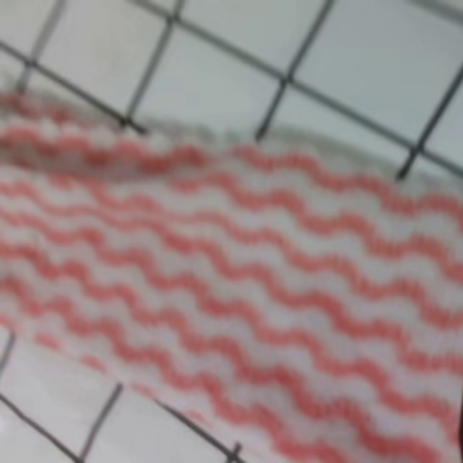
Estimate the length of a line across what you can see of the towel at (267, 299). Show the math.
True span ≈ 9.4 cm
Endpoints: (235, 423), (306, 154)
Apparent span = √((306 - 235)² + (423 - 154)²) = 278 px
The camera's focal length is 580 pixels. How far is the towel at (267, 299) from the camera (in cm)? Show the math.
Distance = focal length × true span / apparent span = 580 × 9.4 / 278 = 19.6 cm
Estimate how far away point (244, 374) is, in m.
0.20
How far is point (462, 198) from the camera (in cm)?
18.0
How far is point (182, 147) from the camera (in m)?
0.20
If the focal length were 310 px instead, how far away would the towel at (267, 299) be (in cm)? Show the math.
Distance = focal length × true span / apparent span = 310 × 9.4 / 278 = 10.5 cm
